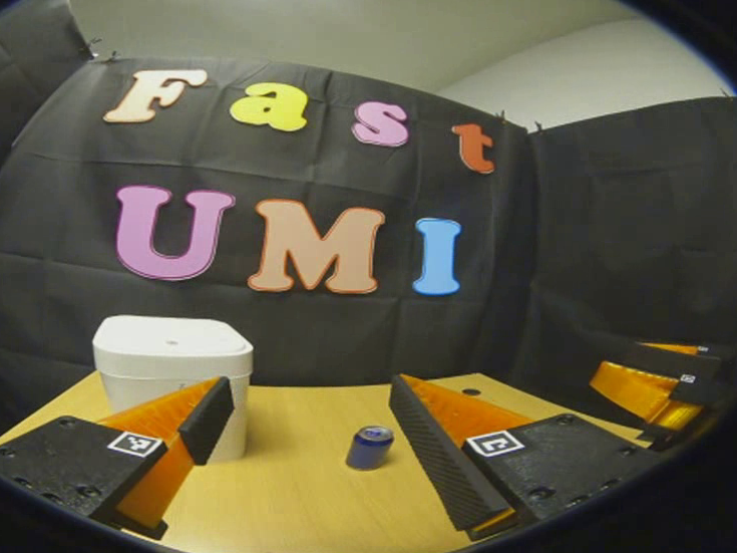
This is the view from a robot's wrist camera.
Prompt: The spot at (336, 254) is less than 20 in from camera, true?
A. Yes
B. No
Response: B.

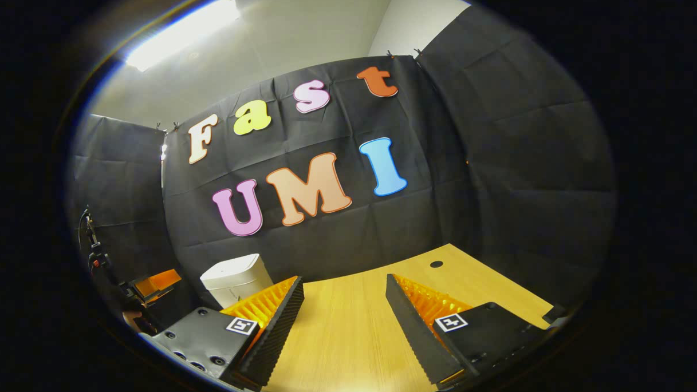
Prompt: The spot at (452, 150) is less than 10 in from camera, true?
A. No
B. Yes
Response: A.

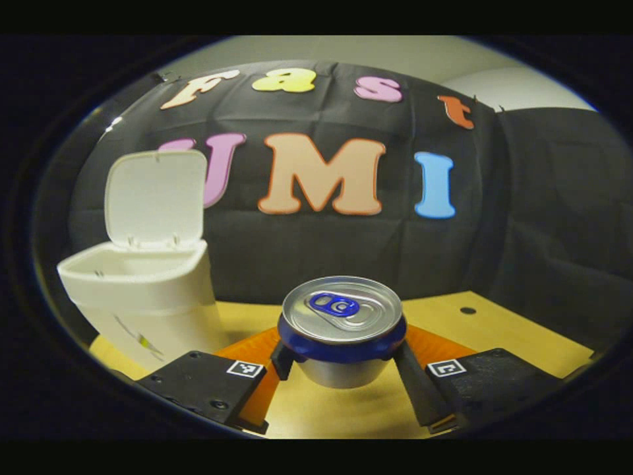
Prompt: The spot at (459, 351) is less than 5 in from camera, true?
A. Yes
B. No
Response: A.

